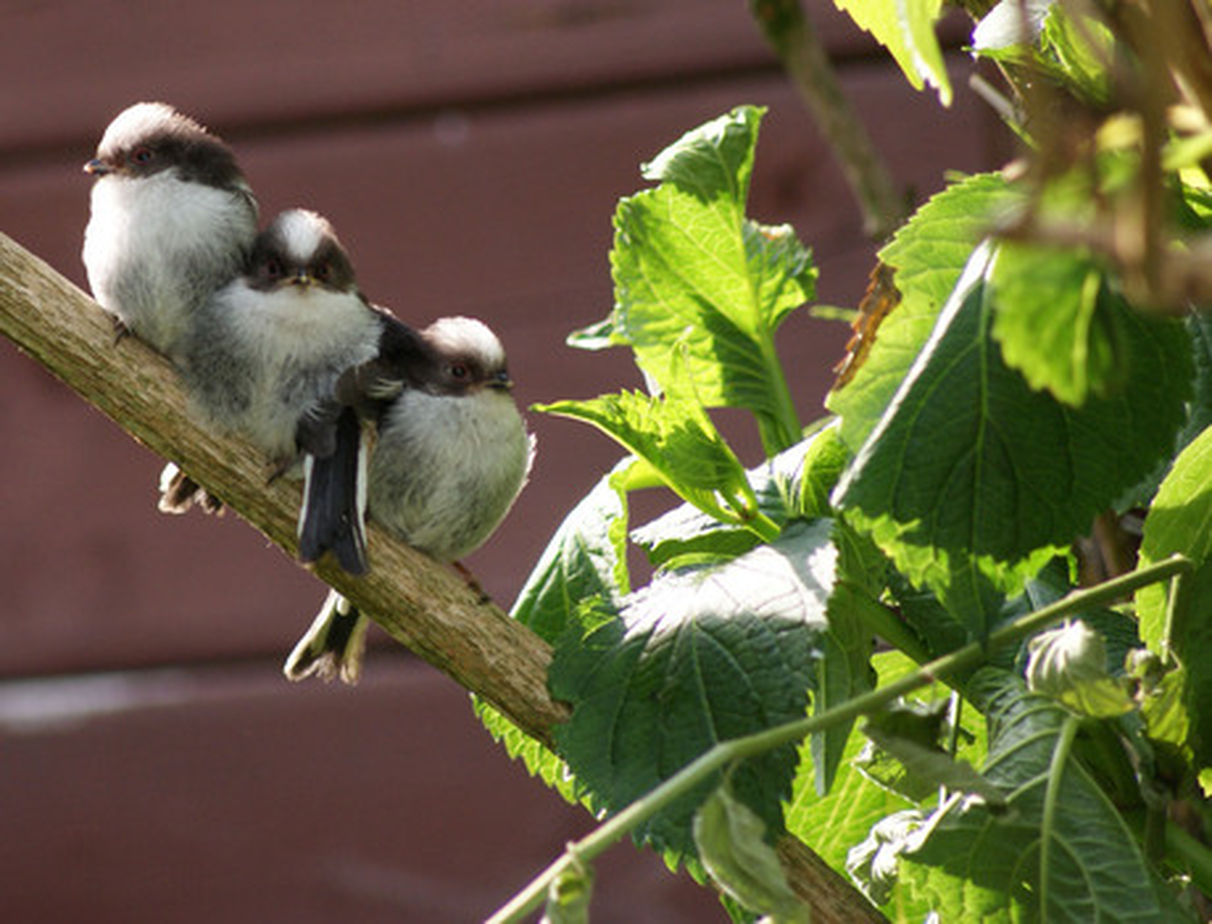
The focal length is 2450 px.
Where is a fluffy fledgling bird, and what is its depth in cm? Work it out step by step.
Pixel: (428, 464)
Edge pixels: (330, 677), (483, 325)
Size in pixels = sqrt((483 - 330)^2 + (677 - 325)^2) = 384 px
True size ≈ 10.5 cm
Depth = focal length * true size / size in pixels = 2450 * 10.5 / 384 = 67.0 cm
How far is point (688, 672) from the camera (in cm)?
43.2
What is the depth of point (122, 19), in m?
0.893
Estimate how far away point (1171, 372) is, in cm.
40.7
